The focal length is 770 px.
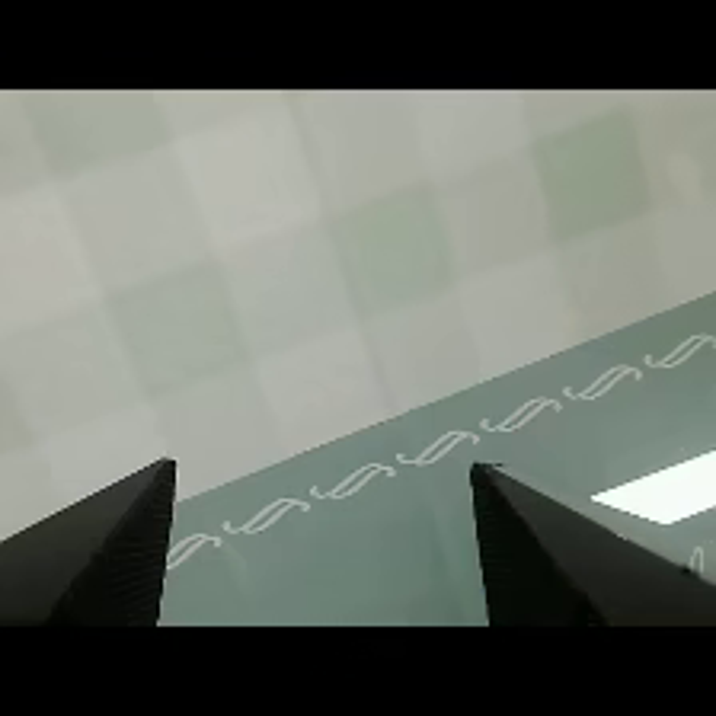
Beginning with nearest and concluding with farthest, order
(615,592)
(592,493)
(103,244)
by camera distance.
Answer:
(615,592) → (103,244) → (592,493)

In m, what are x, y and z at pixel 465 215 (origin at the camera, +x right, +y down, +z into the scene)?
(0.047, -0.056, 0.276)

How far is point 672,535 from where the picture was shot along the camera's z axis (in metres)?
0.327

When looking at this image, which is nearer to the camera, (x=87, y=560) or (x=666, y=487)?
(x=87, y=560)

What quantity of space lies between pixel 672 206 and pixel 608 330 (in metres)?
0.052

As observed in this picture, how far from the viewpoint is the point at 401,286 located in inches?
10.93

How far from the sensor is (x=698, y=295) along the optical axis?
0.992 ft

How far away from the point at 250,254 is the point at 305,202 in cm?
2.6

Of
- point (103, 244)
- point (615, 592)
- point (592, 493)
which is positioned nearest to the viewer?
point (615, 592)

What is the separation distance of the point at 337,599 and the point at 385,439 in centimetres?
6.8

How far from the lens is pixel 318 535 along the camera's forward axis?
294 millimetres

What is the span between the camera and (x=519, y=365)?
294 millimetres

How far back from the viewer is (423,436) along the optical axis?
0.294 meters

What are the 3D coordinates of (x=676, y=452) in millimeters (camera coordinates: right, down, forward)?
(142, 34, 318)

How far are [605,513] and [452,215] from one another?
141 millimetres

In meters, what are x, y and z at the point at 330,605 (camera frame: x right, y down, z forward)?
(-0.001, 0.093, 0.303)

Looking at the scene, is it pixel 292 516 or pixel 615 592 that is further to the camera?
pixel 292 516

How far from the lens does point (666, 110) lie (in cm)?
28.1

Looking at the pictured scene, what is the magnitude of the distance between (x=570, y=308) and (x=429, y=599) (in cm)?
12.9

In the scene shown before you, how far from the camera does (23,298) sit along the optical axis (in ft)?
0.831

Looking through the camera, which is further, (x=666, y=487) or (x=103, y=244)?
(x=666, y=487)

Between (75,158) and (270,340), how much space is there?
0.287 feet

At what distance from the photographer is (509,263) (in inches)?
11.17
